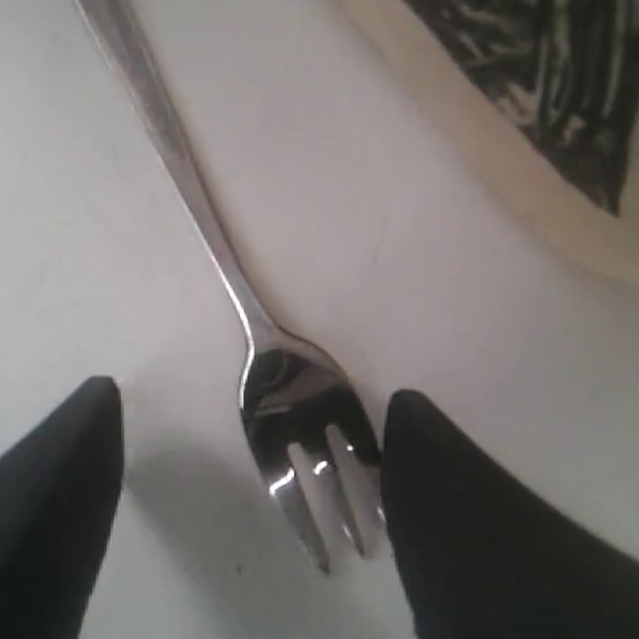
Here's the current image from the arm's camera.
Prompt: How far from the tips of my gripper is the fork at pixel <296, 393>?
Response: 1.9 cm in a straight line.

